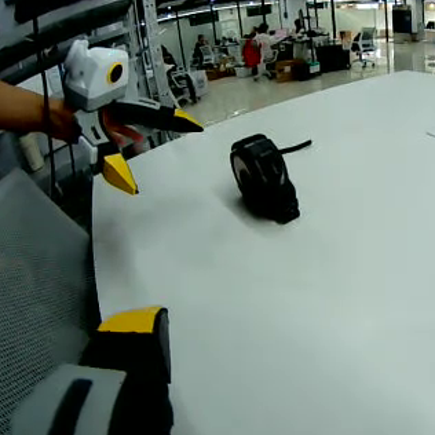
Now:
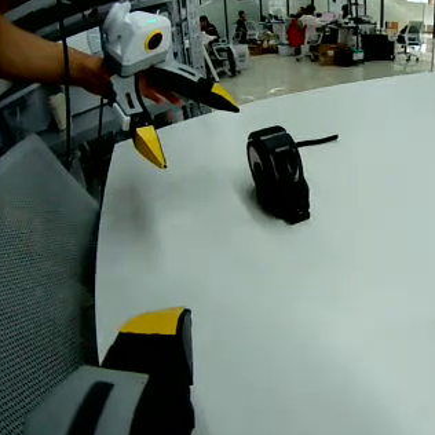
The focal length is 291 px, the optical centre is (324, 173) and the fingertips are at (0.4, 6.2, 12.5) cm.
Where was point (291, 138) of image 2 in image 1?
[272, 143]
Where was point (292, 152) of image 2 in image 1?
[276, 155]
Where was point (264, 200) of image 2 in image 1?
[253, 205]
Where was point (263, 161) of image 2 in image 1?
[249, 167]
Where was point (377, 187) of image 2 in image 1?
[358, 182]
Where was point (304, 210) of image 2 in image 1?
[294, 209]
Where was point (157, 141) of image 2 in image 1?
[127, 169]
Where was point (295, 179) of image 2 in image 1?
[281, 182]
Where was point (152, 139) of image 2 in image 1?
[122, 167]
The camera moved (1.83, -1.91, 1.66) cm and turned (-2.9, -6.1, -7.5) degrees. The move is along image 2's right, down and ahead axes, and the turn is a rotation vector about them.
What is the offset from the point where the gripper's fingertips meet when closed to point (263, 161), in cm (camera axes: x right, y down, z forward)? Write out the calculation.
In image 1: (249, 167)
Lens distortion: small
Corrected for the turn = (249, 167) rotated by (2.9, 6.1, 7.5) degrees = (283, 145)
Parallax in x = 283 − 263 = 20 px
Pixels from centre = 283 − 324 = -41 px
Depth = (focal length × move right − pixels from centre × move ahead) / parallax = (291 × 1.83 − (-41) × 1.66) / 20 = (532.53 − (-68.06)) / 20 = 600.59 / 20 = 30.0 cm
Right of the camera = (x − centre x) × depth / focal length = (263 − 324) × 30.0 / 291 = -6.3 cm
Down from the camera = (y − centre y) × depth / focal length = (161 − 173) × 30.0 / 291 = -1.2 cm
Offset = (right, down, depth) − fingertips = (-6.3, -1.2, 30.0) − (0.4, 6.2, 12.5) = (-6.7, -7.4, 17.5) cm
Between the fingers? no
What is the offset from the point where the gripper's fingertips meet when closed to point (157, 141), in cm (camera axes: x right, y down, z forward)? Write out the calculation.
In image 1: (127, 169)
Lens distortion: too large to triangulate
Depth by eye ≈ 28.7 cm
Right of the camera ≈ -18.7 cm
Down from the camera ≈ -3.7 cm
Offset = (right, down, depth) − fingertips = (-18.7, -3.7, 28.7) − (0.4, 6.2, 12.5) = (-19.1, -9.9, 16.2) cm
Between the fingers? no
